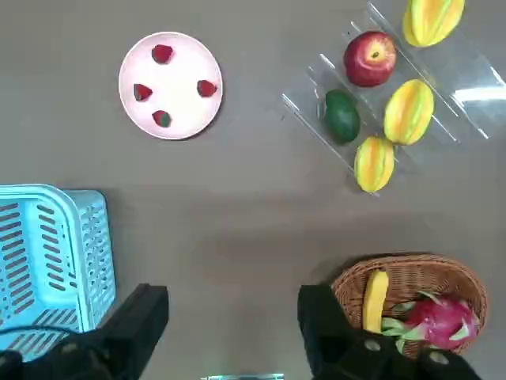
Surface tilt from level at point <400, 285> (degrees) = 9
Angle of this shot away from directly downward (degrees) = 10
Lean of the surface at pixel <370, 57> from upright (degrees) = 85
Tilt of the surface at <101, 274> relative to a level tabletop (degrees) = 83
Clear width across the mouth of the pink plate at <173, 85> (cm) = 18.3
